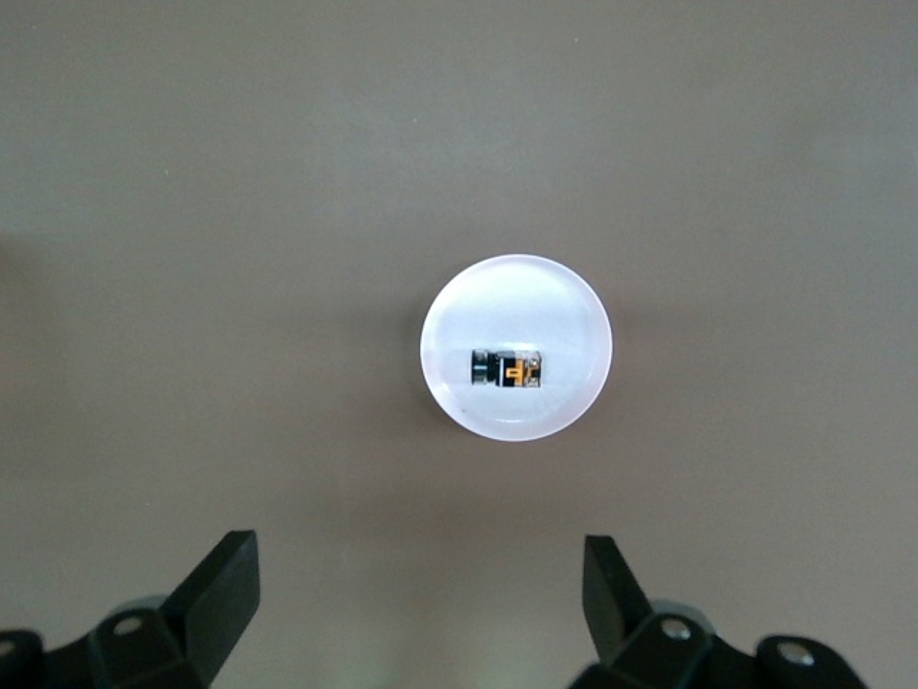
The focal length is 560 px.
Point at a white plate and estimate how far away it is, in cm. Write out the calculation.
Pixel: (508, 302)
Opposite edges: (420, 347), (611, 347)
Apparent span = 611 − 420 = 191 px
Physical span ≈ 18.6 cm
Distance from the camera = focal length × physical span ÷ apparent span = 560 × 18.6 ÷ 191 = 54.5 cm
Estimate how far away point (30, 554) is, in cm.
60.9
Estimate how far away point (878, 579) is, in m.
0.60
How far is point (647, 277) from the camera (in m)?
0.54
